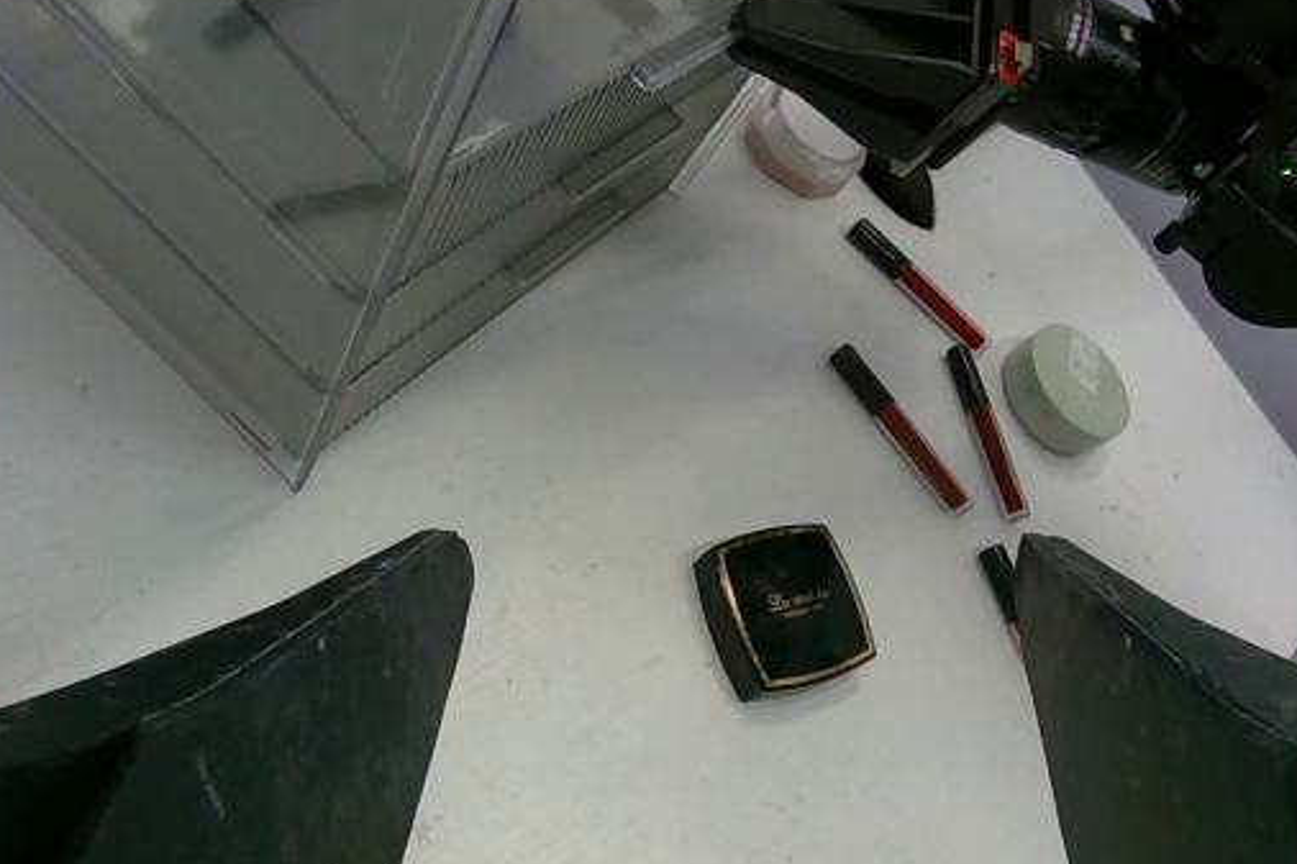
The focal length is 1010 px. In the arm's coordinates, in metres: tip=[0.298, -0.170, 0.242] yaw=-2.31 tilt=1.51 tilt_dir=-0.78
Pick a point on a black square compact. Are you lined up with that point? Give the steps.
Black square compact: pixel (783, 611)
Where the gripper would land if it went straight down: (379, 856)
Error right in the picture ~ 0.131 m
Error up in the picture ~ 0.106 m
Picture right, in the arm's axes = (cos(yaw), sin(yaw)) = (cos(-2.31), sin(-2.31)) = (-0.674, -0.739)
Picture up, in the arm's axes = (-sin(yaw), cos(yaw)) = (0.739, -0.674)
Move = error right * picture right + error up * picture up = 0.131 * (-0.674, -0.739) + 0.106 * (0.739, -0.674) = (-0.010, -0.168) m
New position = tip + move = (0.298, -0.170) + (-0.010, -0.168) = (0.288, -0.338) m
Distance to move = sqrt((-0.010)**2 + (-0.168)**2) = 0.168 m
Lined up (within 0.02 m)? 0.168 >= 0.02, so no
